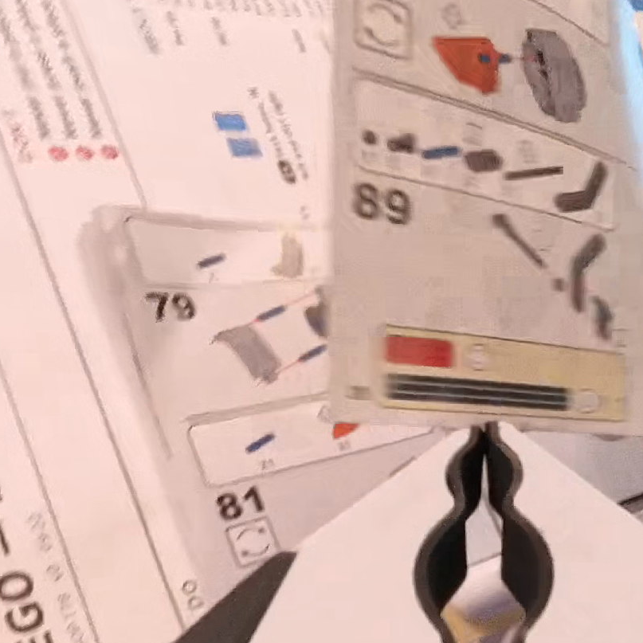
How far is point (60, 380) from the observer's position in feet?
0.56

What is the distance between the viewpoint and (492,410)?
13.5 cm

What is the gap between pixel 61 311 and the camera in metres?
0.18

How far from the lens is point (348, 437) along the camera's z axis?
0.598ft

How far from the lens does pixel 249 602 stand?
8.4cm

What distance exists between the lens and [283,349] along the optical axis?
19.2 cm

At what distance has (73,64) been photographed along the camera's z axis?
9.07 inches
